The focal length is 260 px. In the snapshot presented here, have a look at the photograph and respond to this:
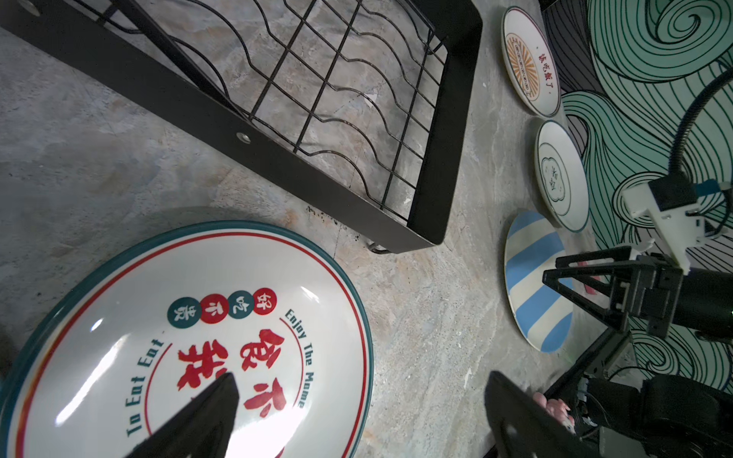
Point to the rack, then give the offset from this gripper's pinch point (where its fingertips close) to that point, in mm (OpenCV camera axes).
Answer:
(438, 178), offset (73, -100, 146)

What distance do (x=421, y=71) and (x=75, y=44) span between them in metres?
0.283

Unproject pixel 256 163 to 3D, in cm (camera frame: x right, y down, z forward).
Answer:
(-6.9, -4.4, 16.9)

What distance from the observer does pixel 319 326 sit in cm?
20.8

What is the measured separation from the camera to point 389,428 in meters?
0.237

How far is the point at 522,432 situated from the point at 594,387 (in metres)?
0.480

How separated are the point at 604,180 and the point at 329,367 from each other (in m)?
0.745

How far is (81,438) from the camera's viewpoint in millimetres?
132

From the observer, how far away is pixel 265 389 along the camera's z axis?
0.184 meters

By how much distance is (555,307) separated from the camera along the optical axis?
0.415 meters

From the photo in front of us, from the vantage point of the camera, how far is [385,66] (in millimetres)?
285

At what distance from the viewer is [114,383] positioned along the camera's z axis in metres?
0.143

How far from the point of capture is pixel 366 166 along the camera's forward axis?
0.859 feet

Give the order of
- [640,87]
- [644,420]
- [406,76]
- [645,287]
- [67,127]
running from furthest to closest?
[640,87] > [644,420] > [406,76] > [645,287] > [67,127]

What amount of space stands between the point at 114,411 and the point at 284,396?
9.6cm

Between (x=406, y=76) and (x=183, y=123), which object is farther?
(x=406, y=76)

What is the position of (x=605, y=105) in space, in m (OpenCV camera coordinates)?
(0.556, -0.275, 0.583)

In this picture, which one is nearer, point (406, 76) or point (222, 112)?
point (222, 112)

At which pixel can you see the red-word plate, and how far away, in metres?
(190,337), 0.166 metres
